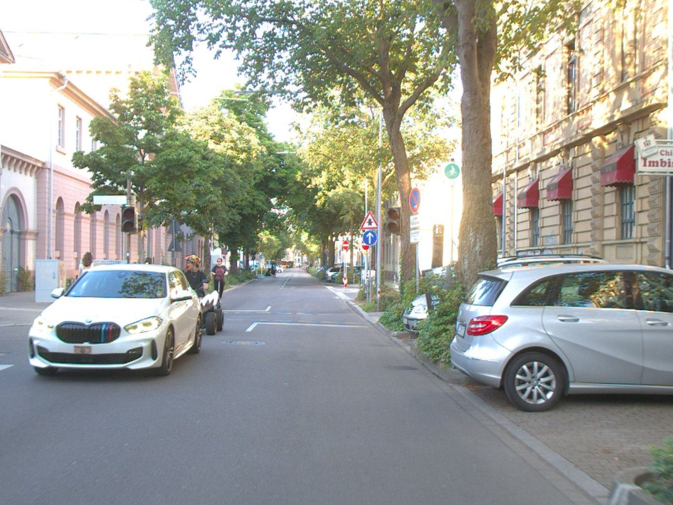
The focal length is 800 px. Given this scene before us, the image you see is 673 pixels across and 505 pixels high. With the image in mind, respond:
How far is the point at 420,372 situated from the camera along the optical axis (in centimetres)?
1193

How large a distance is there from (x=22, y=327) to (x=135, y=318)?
9.43 metres

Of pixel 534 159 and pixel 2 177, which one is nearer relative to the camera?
pixel 534 159

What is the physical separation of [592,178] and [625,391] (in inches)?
619

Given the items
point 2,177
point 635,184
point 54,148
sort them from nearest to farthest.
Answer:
point 635,184 < point 2,177 < point 54,148

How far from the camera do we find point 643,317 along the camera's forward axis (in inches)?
328

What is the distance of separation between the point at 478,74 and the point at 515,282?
4759mm

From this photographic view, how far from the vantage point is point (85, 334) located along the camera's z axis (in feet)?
34.1

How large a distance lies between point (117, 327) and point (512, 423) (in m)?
5.12

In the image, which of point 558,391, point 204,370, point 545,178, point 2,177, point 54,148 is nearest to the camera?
point 558,391

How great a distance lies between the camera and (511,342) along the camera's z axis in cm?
883

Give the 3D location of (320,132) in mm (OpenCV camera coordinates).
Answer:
(-764, -5527, 38701)

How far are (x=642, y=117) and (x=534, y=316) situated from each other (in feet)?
44.2

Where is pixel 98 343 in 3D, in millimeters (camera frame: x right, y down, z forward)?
(-3061, 1113, 10218)

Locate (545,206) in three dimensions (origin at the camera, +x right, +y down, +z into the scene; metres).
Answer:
(7.39, -1.56, 28.43)

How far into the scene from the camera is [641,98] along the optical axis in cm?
2022

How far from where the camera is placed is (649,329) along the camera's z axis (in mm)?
8798

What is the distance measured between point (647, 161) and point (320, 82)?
8033mm

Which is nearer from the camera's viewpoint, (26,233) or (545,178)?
(545,178)

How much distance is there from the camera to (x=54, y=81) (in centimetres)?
3615

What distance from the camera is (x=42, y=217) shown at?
1408 inches

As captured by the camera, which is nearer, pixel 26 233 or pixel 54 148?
pixel 26 233

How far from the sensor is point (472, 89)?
503 inches
